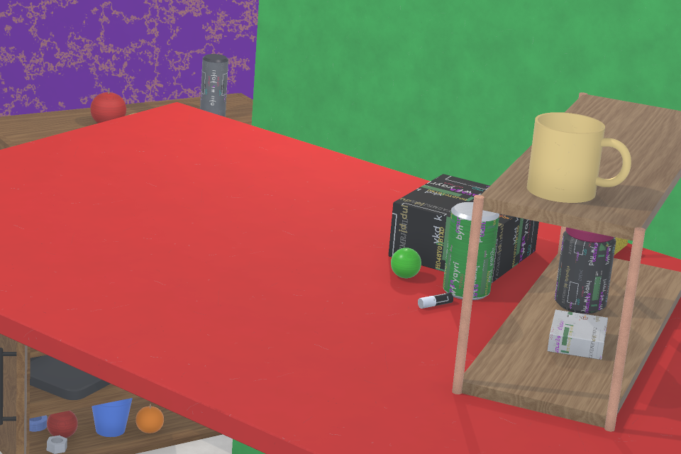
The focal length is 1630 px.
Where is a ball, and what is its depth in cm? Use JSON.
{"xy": [406, 262], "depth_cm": 227.1}
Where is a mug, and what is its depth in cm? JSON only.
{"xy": [570, 157], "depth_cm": 186.9}
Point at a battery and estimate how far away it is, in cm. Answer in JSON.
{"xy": [435, 300], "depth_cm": 220.4}
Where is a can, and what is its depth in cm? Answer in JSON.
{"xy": [460, 250], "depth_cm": 221.6}
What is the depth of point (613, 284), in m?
2.29
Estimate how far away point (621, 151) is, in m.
1.88
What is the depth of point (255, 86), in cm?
319.0
